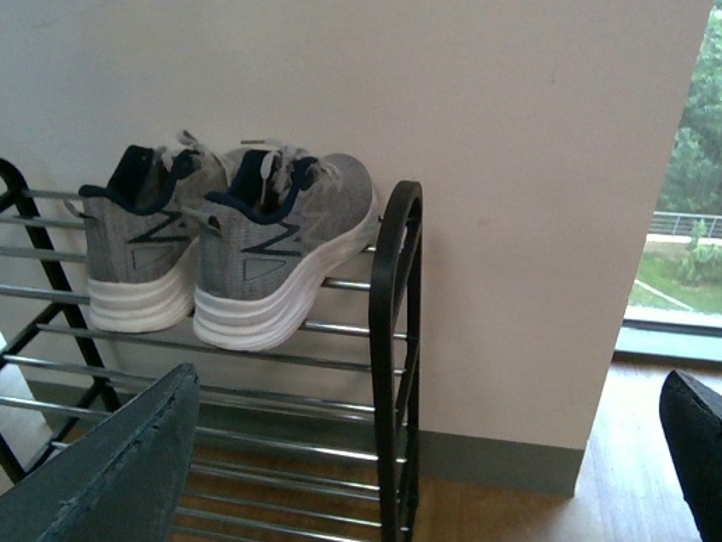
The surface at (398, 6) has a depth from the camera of 49 cm.
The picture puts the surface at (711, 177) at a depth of 92 cm.
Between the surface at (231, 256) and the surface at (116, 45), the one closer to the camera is the surface at (231, 256).
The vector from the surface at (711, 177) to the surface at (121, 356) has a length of 100 cm.
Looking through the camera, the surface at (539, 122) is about 52 cm away.
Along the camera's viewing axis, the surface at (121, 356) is 85 cm out.
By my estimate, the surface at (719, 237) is 98 cm from the camera.
